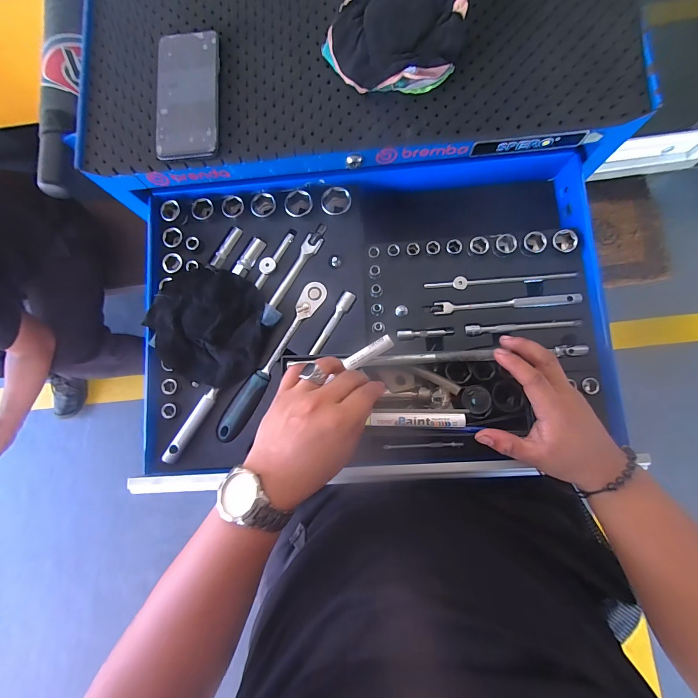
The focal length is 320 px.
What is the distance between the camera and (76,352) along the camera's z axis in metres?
0.86

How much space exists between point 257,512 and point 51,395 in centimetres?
155.4

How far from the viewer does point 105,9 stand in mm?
417

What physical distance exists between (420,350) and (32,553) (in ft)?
6.27

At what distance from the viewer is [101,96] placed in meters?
0.40

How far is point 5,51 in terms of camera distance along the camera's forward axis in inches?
35.33

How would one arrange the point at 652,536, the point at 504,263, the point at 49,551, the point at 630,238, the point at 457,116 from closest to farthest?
the point at 652,536
the point at 457,116
the point at 504,263
the point at 630,238
the point at 49,551

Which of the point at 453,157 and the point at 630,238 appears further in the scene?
the point at 630,238

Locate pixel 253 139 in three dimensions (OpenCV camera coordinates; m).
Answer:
(-0.113, -0.247, 0.383)

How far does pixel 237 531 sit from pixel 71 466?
1623 mm

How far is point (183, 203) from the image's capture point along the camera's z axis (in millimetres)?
453

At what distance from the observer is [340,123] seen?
14.88 inches

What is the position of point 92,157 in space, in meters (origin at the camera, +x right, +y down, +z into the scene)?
(-0.311, -0.233, 0.393)

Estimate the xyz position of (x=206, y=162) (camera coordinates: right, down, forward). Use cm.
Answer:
(-17.0, -22.4, 38.8)

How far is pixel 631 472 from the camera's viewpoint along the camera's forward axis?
304mm

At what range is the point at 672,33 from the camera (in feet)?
4.37

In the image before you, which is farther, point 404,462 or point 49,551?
point 49,551

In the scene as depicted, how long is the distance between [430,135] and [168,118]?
30.8 cm

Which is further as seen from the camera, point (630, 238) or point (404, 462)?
point (630, 238)

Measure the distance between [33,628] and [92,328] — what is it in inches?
56.36

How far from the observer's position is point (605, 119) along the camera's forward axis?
362 mm

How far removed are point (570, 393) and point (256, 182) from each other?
0.47m

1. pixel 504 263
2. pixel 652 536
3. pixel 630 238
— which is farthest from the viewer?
pixel 630 238
